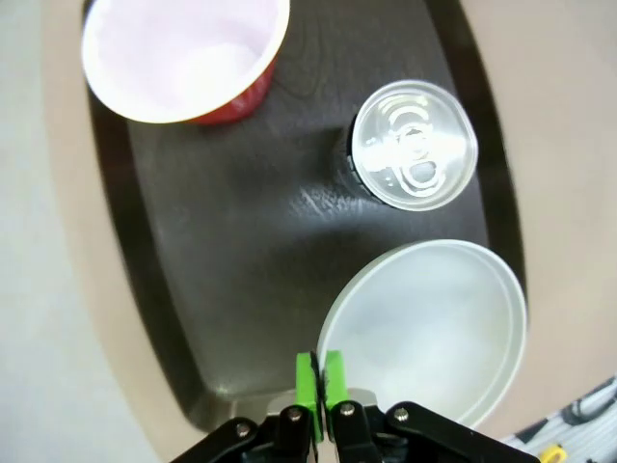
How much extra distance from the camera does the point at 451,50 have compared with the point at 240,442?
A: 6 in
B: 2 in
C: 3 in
A

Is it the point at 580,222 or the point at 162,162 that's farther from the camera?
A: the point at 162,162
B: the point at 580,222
B

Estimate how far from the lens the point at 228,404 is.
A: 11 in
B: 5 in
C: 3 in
A

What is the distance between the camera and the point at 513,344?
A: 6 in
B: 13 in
A

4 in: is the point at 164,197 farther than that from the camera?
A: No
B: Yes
B

